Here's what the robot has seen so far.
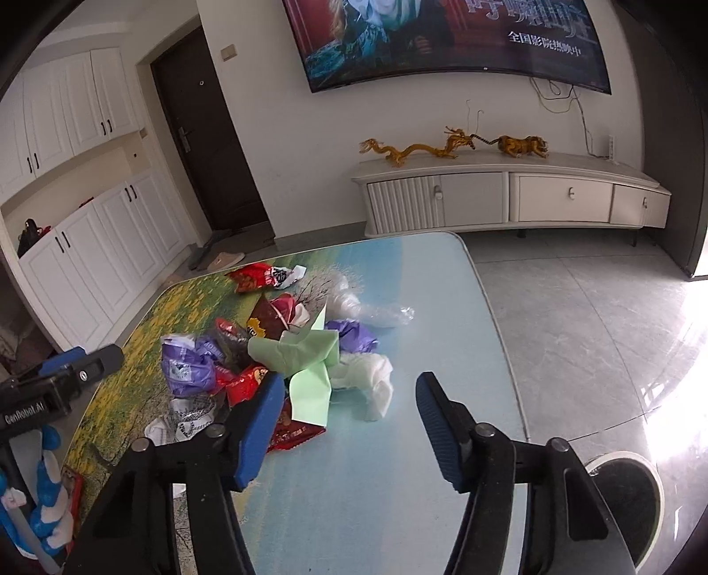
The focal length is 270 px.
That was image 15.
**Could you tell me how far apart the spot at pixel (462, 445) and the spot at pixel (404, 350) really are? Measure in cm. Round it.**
About 17 centimeters, straight-line.

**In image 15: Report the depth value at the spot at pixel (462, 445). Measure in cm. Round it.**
Looks like 7 centimeters.

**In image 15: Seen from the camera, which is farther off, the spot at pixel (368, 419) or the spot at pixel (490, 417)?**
It would be the spot at pixel (368, 419).

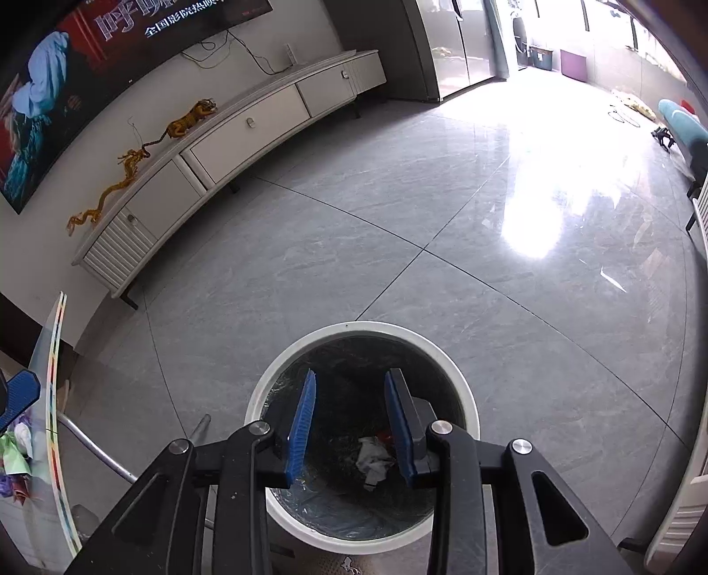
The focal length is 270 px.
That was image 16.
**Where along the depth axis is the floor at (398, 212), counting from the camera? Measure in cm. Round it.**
Maybe 76 centimeters.

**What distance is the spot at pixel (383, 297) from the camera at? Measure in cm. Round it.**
I'd say 63 centimeters.

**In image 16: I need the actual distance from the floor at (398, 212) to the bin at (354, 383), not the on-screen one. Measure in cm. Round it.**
Looks like 56 centimeters.

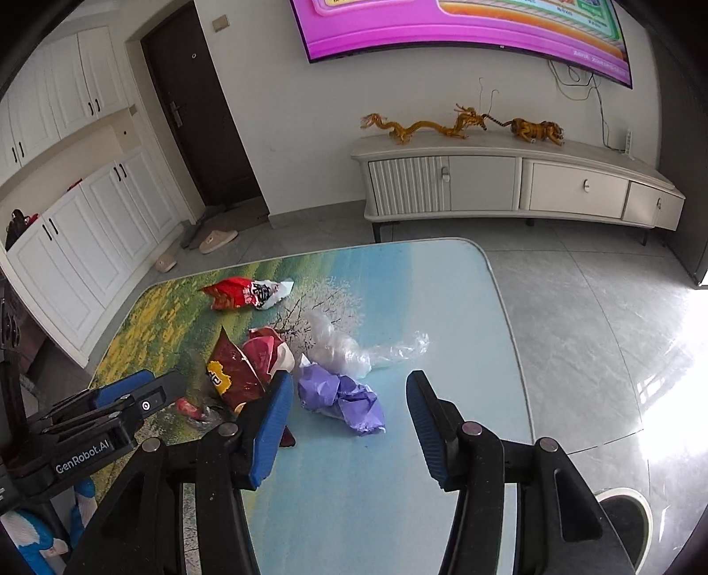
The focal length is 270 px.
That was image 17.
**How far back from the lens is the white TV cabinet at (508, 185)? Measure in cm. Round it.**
Somewhere near 82 centimeters.

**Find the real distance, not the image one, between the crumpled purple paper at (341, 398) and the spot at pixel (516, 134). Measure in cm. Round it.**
~121 centimeters

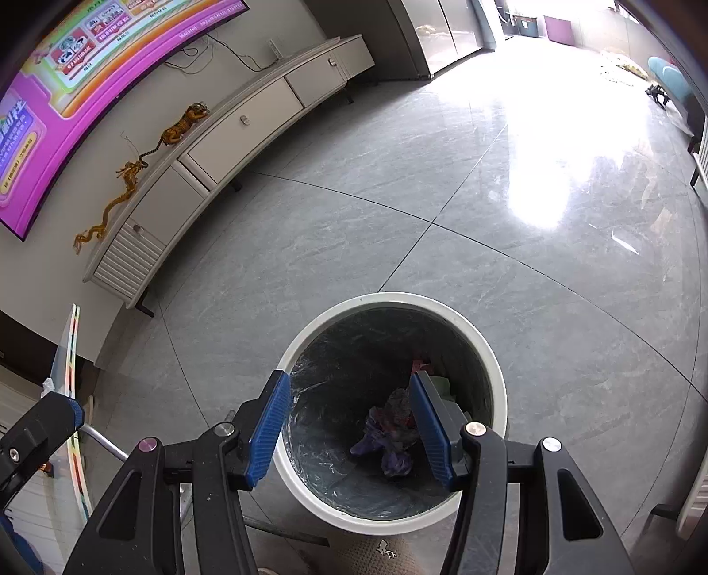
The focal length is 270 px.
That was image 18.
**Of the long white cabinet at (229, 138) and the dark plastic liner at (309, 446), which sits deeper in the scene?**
The long white cabinet, I'd say.

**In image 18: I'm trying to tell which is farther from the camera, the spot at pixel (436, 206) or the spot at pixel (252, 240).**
That would be the spot at pixel (252, 240).

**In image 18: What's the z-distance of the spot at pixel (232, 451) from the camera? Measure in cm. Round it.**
The spot at pixel (232, 451) sits about 7 centimeters away.

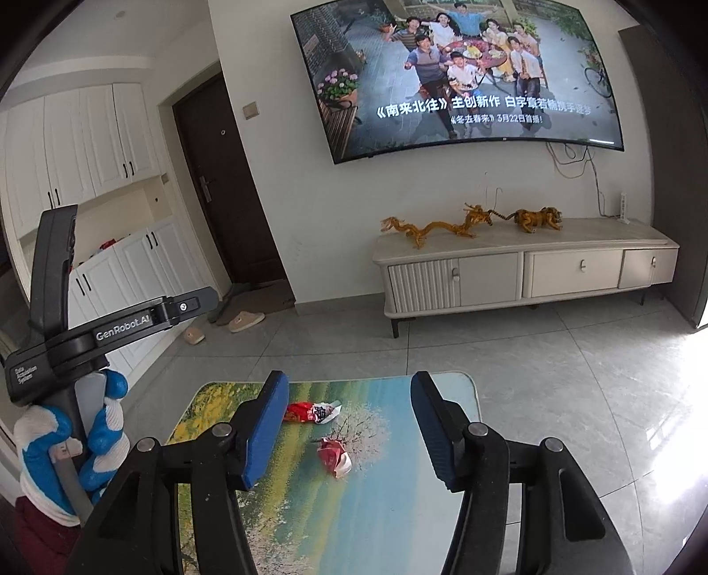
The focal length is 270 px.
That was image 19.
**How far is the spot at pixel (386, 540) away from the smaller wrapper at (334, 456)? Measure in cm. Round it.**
The distance is about 13 centimeters.

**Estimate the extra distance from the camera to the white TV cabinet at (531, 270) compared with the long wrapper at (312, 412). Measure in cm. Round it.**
Looks like 56 centimeters.

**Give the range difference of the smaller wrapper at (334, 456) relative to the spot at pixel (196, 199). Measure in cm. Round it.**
That's about -170 centimeters.

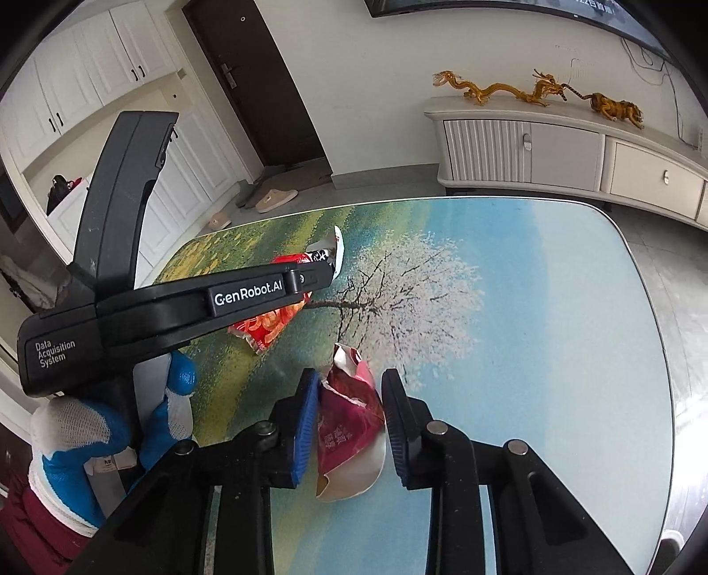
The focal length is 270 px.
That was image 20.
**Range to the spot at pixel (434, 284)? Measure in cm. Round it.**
The depth is 17 centimeters.

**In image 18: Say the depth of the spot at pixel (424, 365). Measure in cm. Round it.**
The spot at pixel (424, 365) sits about 40 centimeters away.

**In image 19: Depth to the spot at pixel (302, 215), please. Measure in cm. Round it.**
About 136 centimeters from the camera.

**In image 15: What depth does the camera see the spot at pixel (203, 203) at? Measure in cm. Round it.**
Somewhere near 211 centimeters.

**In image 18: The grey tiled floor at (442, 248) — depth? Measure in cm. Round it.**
Somewhere near 60 centimeters.

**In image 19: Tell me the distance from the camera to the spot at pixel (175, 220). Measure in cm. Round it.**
That's 193 centimeters.

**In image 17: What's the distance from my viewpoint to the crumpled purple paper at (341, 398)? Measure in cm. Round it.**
Estimated at 17 centimeters.

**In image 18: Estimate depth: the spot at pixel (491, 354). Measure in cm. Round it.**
Around 22 centimeters.

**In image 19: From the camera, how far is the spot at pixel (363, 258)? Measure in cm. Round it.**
Somewhere near 141 centimeters.

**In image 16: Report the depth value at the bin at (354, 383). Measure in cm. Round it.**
About 38 centimeters from the camera.

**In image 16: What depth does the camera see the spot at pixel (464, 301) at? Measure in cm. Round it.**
The depth is 56 centimeters.

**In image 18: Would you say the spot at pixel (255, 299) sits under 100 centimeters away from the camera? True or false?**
true

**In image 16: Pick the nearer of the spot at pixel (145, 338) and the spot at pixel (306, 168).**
It looks like the spot at pixel (145, 338) is nearer.

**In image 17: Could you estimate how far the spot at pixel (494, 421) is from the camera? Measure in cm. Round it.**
Around 16 centimeters.

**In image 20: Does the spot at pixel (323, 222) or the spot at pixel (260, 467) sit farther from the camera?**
Looks like the spot at pixel (323, 222).

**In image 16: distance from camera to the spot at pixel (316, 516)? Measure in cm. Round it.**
That's 23 centimeters.

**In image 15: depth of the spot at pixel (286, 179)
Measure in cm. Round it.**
That's 131 centimeters.

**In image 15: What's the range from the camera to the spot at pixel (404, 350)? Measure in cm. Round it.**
Around 23 centimeters.

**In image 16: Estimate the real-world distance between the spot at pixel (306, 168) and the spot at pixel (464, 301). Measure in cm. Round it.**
roughly 90 centimeters

